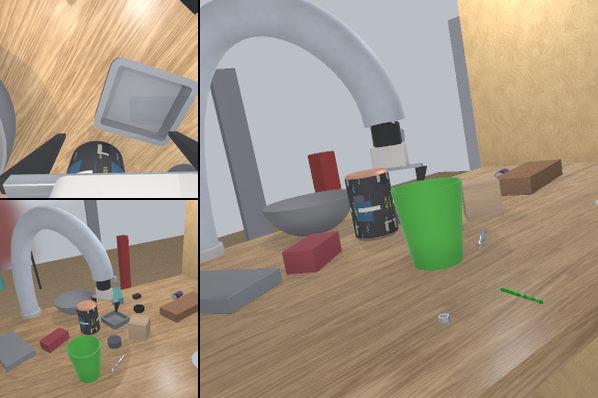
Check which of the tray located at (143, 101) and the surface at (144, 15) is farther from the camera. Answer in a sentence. Checking the tray located at (143, 101) against the surface at (144, 15), the farther from the camera turns out to be the tray located at (143, 101).
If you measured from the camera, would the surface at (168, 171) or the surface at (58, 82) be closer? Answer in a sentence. Looking at the surface at (168, 171) and the surface at (58, 82), the camera sits closer to the surface at (58, 82).
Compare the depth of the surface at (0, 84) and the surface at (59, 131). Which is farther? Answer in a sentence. Seen from the camera, of the surface at (0, 84) and the surface at (59, 131) the further one is the surface at (59, 131).
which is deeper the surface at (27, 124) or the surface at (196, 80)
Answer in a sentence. Of the surface at (27, 124) and the surface at (196, 80), the one with the larger depth is the surface at (27, 124).
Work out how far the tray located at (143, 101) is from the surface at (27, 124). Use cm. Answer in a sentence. Measured point to point, the tray located at (143, 101) and the surface at (27, 124) are 15.4 cm apart.
